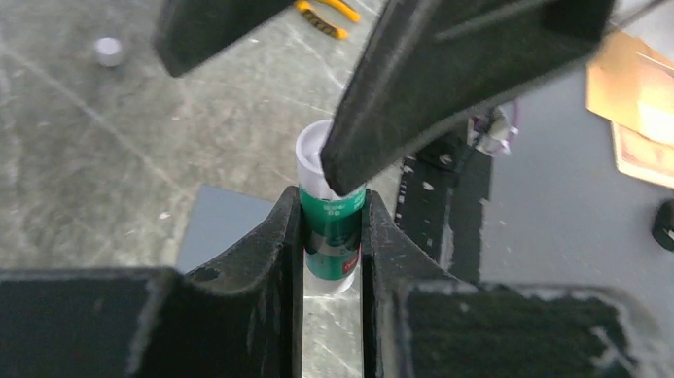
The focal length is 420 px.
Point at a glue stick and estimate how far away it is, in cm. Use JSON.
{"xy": [332, 224], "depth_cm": 12.4}
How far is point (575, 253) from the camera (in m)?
0.565
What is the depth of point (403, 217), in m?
0.477
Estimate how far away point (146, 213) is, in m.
0.372
